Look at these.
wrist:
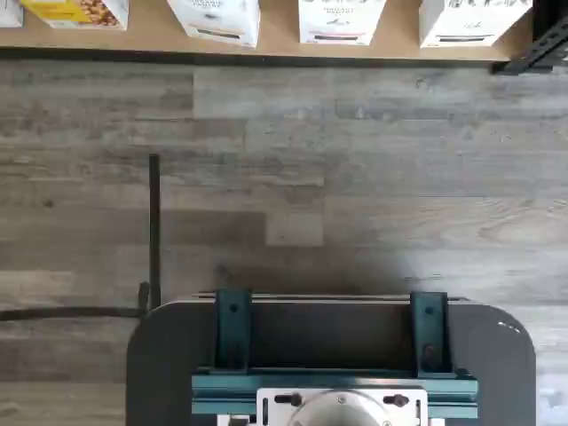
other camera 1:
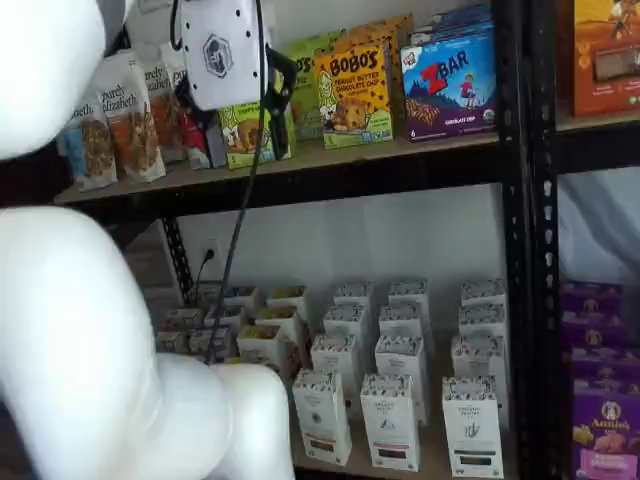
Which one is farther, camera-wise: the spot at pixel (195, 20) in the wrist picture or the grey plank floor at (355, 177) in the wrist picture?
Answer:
the grey plank floor at (355, 177) in the wrist picture
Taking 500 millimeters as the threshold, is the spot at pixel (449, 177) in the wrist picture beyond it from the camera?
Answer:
yes
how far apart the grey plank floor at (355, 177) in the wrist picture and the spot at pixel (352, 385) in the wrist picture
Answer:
470 millimeters
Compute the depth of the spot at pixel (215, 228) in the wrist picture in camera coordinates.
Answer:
995 millimeters
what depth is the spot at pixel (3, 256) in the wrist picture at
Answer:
1005 millimeters
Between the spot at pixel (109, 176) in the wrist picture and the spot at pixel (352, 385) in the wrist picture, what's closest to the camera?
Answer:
the spot at pixel (352, 385) in the wrist picture
